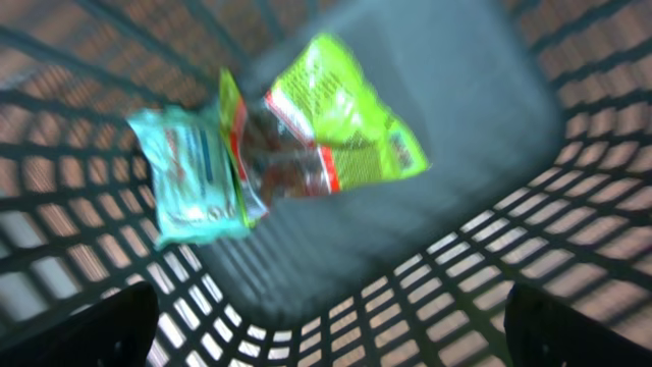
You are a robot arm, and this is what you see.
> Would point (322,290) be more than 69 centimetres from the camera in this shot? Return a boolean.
false
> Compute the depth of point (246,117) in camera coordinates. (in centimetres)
Somewhere near 29.0 centimetres.
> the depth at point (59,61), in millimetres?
I'd say 175 millimetres.
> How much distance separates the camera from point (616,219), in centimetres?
It's roughly 20.1 centimetres from the lens.
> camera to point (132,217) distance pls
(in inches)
About 10.6 inches from the camera.
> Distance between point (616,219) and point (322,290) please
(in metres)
Around 0.237 metres, point to point.
